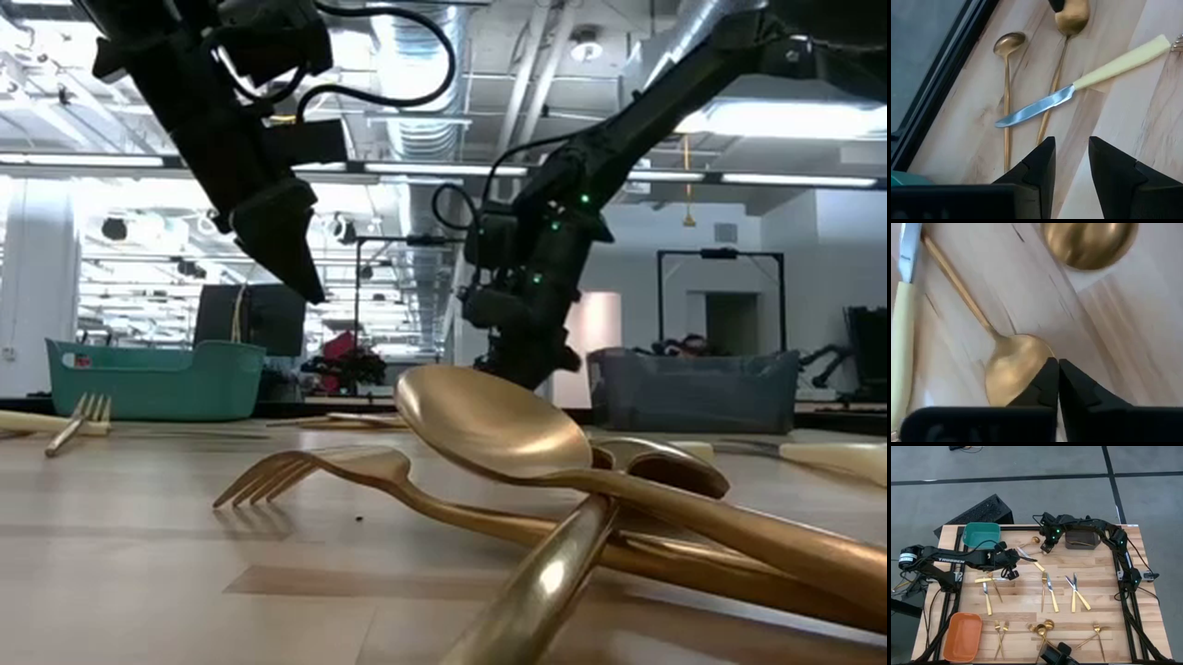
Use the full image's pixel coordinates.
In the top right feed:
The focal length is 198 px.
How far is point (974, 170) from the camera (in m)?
0.250
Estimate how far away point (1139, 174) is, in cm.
6.5
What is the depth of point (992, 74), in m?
0.286
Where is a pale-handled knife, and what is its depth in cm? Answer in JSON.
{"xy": [1070, 91], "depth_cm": 23.6}
